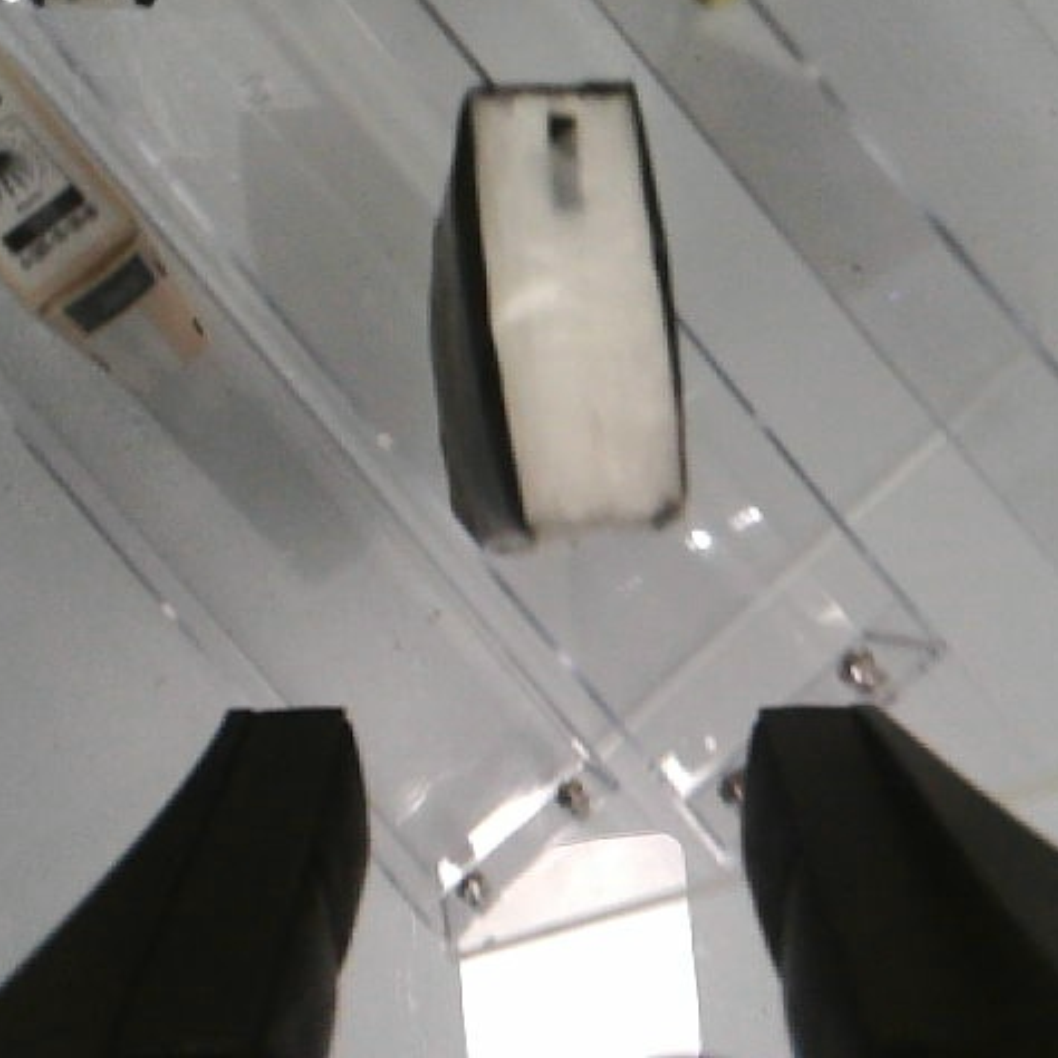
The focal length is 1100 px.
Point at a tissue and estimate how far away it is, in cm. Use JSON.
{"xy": [570, 311], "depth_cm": 14.1}
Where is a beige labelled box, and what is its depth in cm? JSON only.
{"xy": [12, 175], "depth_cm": 19.3}
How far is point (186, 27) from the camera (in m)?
0.285
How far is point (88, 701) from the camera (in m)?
0.269
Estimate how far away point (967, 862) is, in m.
0.083
